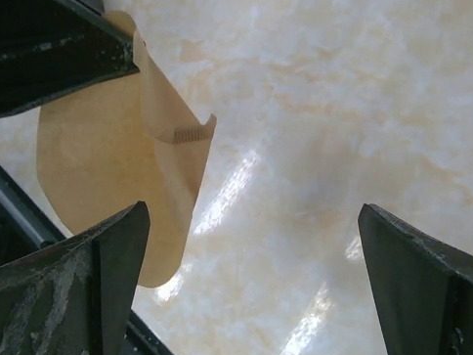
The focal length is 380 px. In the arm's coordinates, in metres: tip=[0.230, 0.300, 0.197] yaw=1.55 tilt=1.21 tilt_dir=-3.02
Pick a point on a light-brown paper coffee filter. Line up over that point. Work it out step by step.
Light-brown paper coffee filter: pixel (100, 163)
Where the gripper would land: (334, 248)
Gap right in the picture ≈ -0.076 m
Gap up in the picture ≈ 0.026 m
Picture right, in the arm's axes = (cos(yaw), sin(yaw)) = (cos(1.55), sin(1.55)) = (0.021, 1.000)
Picture up, in the arm's axes = (-sin(yaw), cos(yaw)) = (-1.000, 0.021)
Move = gap right * picture right + gap up * picture up = -0.076 * (0.021, 1.000) + 0.026 * (-1.000, 0.021) = (-0.028, -0.075) m
Target = tip + move = (0.230, 0.300) + (-0.028, -0.075) = (0.202, 0.225) m
Distance to move = sqrt((-0.028)^2 + (-0.075)^2) = 0.080 m
Lined up to begin with (within 0.02 m)? 0.080 >= 0.02, so no
